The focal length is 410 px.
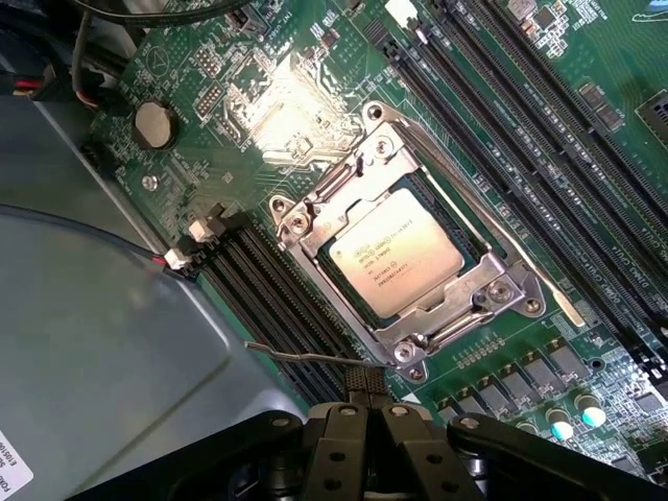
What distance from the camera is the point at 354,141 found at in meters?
0.16

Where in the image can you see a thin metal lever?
[297, 358]

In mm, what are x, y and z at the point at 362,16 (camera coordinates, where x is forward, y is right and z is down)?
(146, 10, -85)

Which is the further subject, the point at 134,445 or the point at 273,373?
the point at 273,373

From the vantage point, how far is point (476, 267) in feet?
0.48

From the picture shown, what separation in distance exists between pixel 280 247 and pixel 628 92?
0.14 m

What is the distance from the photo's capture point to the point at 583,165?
0.13 metres

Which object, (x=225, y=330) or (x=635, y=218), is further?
(x=225, y=330)

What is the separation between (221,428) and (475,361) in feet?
0.35

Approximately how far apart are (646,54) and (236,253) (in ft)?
0.53

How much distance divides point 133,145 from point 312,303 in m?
0.11

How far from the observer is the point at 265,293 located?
187 mm

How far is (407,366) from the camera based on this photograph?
0.17 meters

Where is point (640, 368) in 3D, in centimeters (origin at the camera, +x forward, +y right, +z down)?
(14.4, 10.9, 4.0)

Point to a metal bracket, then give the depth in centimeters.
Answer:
[491,295], 14.8 centimeters

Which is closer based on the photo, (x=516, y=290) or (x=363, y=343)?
(x=516, y=290)

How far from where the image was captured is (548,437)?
0.16 metres

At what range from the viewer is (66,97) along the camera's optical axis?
0.17 meters

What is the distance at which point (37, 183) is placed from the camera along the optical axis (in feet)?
0.56
